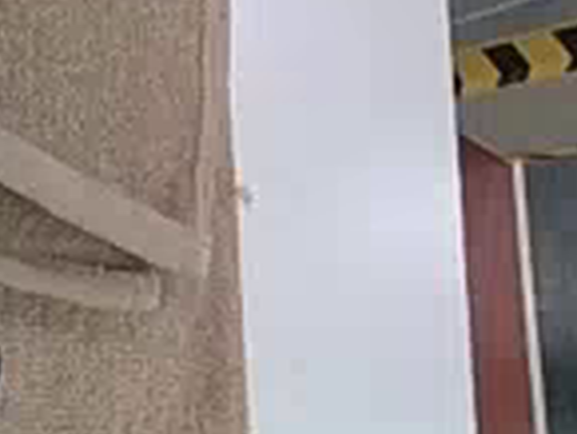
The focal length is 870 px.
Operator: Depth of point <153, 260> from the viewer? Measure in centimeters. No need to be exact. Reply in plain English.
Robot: Point <153, 260> has a depth from the camera of 27 centimeters.
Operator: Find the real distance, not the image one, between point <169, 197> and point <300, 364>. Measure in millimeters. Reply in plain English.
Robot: distance from point <169, 197> to point <300, 364> is roughly 110 millimeters
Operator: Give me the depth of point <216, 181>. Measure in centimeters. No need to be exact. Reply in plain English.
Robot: The range from the camera to point <216, 181> is 31 centimeters.
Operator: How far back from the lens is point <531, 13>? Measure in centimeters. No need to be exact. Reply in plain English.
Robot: The camera sees point <531, 13> at a depth of 211 centimeters.
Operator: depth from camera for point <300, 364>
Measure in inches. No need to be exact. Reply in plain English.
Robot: Point <300, 364> is at a depth of 14 inches.
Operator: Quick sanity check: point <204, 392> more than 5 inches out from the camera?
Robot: Yep.
